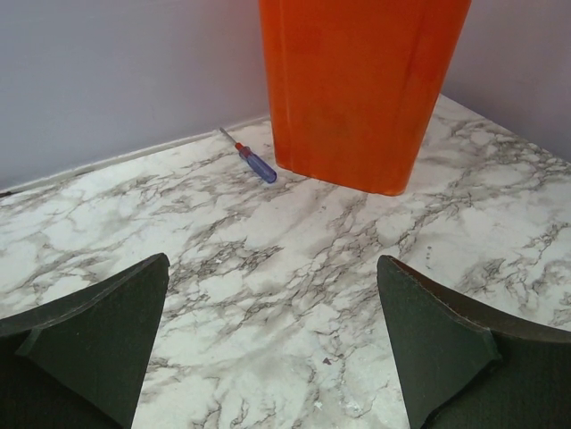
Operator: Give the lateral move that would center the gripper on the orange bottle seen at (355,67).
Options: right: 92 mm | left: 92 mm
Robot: right: 92 mm
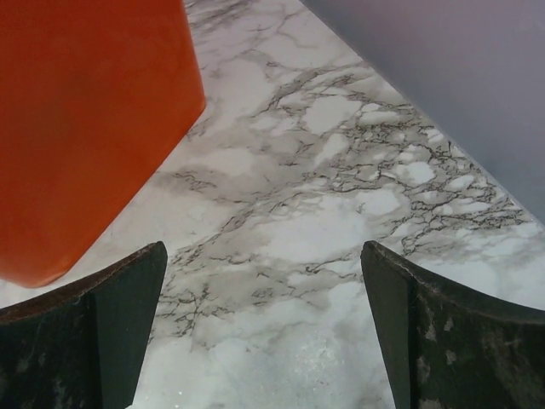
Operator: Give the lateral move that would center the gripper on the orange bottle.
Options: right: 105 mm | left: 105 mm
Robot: left: 105 mm
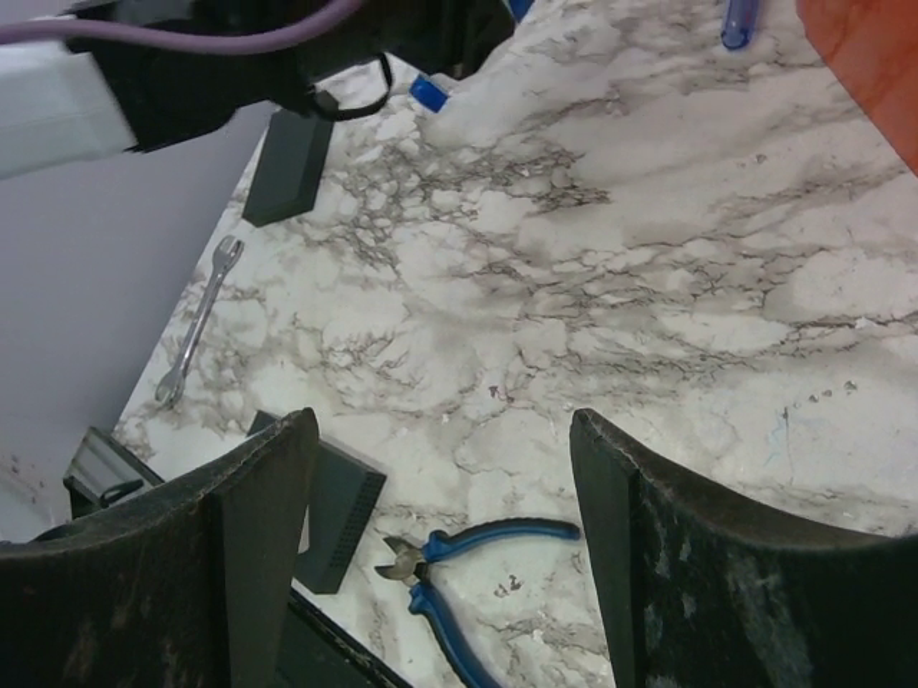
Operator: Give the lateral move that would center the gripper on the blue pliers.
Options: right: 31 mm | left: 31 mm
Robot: left: 31 mm
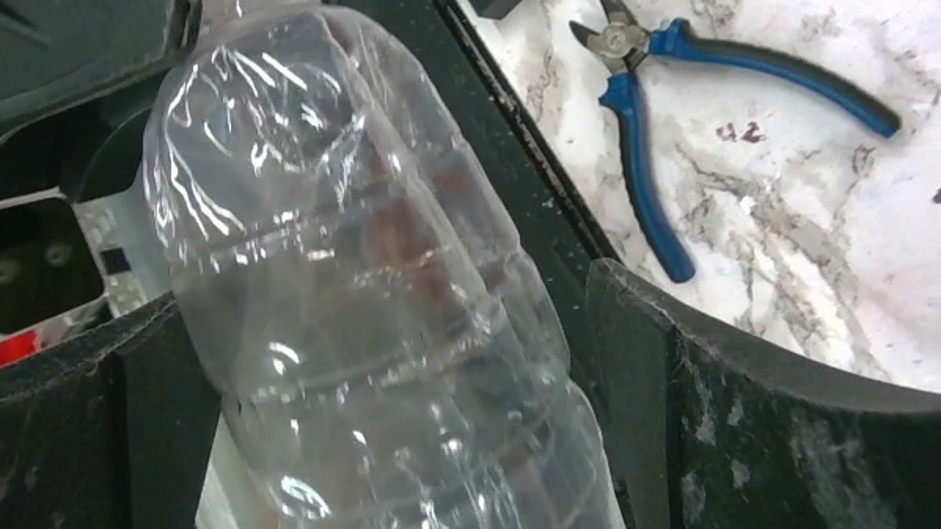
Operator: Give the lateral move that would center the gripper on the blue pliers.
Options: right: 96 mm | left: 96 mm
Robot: right: 96 mm
